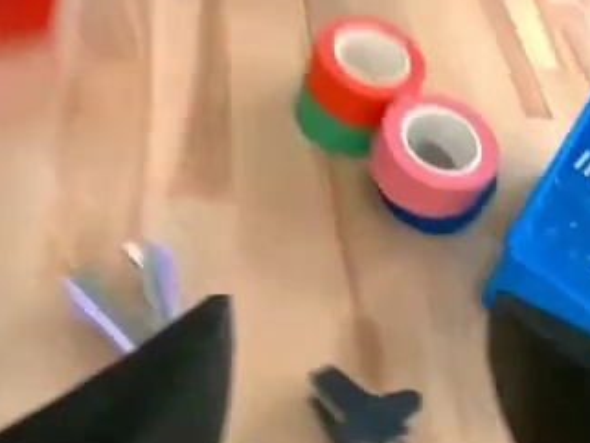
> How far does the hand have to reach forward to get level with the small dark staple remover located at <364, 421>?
approximately 11.3cm
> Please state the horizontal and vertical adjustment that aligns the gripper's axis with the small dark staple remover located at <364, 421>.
right 0.8cm / down 11.1cm
